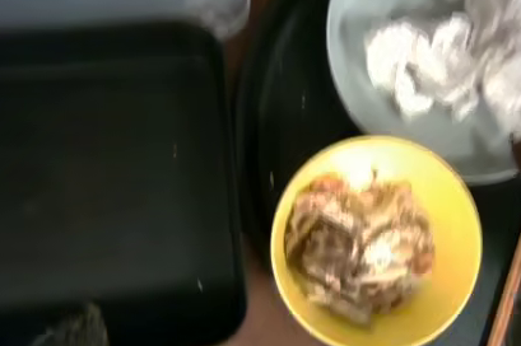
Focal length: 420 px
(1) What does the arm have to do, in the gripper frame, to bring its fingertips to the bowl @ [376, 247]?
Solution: right by 4.1 cm, down by 7.7 cm, forward by 13.7 cm
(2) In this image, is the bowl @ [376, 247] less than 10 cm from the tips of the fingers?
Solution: nope
